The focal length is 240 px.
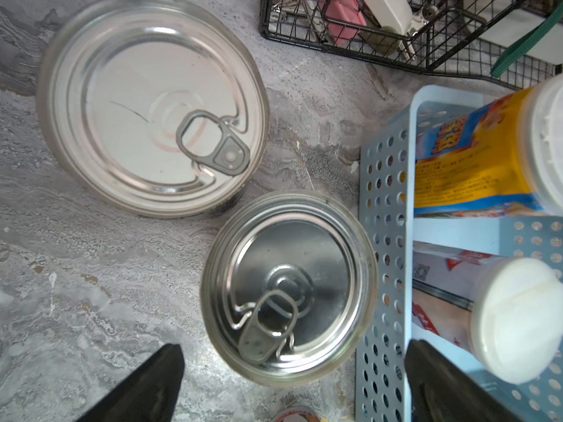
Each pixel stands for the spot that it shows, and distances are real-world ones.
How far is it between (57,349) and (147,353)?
0.202ft

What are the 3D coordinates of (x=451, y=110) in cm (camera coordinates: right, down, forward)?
(12.4, -6.9, 16.6)

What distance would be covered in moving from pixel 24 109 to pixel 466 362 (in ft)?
1.542

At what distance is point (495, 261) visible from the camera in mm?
130

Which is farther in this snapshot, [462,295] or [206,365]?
[206,365]

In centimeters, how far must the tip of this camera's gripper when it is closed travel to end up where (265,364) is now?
2.2

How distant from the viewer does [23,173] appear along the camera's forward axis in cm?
18.4

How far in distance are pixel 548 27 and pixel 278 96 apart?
0.718 feet

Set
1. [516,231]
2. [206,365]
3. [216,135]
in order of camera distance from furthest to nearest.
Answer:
[516,231]
[206,365]
[216,135]

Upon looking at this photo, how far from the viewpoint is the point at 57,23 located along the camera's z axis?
191mm

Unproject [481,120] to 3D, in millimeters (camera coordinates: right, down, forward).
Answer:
(114, -48, 129)

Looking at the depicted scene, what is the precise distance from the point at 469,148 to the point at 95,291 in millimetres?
273

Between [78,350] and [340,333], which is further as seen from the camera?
[78,350]

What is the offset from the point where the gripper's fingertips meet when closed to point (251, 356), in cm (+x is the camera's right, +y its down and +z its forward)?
(-1.9, 0.9, 1.2)

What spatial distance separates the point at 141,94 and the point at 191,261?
0.132 meters

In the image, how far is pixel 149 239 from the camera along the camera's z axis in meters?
0.198

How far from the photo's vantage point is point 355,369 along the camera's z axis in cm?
23.1

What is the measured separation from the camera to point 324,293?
0.115 m

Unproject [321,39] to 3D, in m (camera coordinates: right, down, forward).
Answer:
(0.038, -0.150, 0.223)

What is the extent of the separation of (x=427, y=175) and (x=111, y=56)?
183mm

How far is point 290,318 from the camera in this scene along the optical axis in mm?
112

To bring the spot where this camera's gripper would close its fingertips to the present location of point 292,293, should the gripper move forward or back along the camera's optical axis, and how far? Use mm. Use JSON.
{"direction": "forward", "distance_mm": 18}

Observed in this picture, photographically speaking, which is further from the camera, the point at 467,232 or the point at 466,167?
the point at 467,232

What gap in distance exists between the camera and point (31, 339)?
0.180 metres

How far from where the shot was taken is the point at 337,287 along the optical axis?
0.381ft

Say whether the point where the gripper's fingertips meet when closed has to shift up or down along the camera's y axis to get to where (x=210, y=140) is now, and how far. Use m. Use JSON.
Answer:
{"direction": "up", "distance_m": 0.082}

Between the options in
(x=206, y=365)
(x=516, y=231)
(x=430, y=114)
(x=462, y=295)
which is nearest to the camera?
(x=462, y=295)
